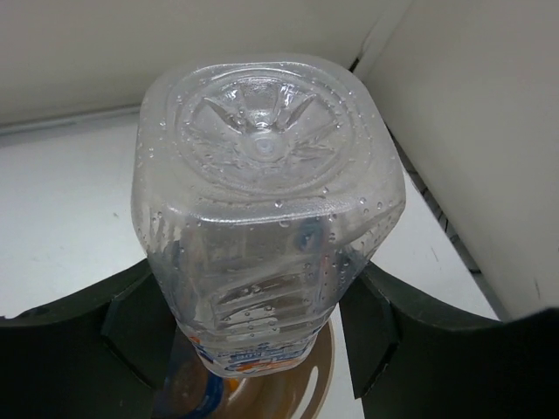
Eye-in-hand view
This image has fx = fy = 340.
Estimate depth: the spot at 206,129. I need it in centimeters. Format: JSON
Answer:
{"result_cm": 9.9}
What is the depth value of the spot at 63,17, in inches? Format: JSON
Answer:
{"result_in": 18.1}
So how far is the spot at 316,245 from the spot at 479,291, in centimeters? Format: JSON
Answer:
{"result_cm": 73.3}
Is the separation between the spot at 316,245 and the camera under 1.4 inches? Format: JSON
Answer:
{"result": false}
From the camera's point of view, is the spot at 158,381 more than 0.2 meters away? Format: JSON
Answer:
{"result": false}
